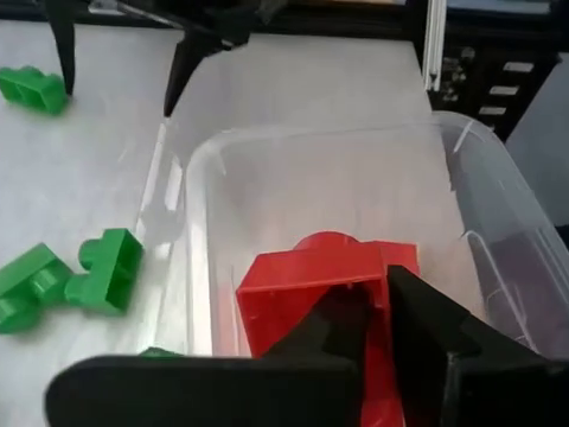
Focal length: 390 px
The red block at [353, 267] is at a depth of 0.094 metres.
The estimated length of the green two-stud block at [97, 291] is 0.066 metres.
